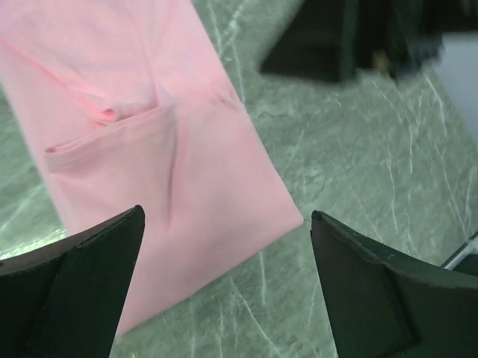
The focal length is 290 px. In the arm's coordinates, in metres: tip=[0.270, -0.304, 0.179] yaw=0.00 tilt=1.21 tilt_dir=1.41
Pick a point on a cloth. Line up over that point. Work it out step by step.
Cloth: pixel (131, 115)
Spot straight below the gripper: (170, 241)
Error right in the image ≈ -0.052 m
Error up in the image ≈ 0.129 m
Image right, in the arm's axes = (cos(yaw), sin(yaw)) = (cos(0.00), sin(0.00)) = (1.000, 0.000)
Image up, in the arm's axes = (-sin(yaw), cos(yaw)) = (0.000, 1.000)
Move = error right × image right + error up × image up = -0.052 × (1.000, 0.000) + 0.129 × (0.000, 1.000) = (-0.052, 0.129) m
Goal = tip + move = (0.270, -0.304) + (-0.052, 0.129) = (0.218, -0.175) m
Length of the move = √((-0.052)² + 0.129²) = 0.139 m
Lined up already (within 0.02 m)? 0.139 ≥ 0.02, so no
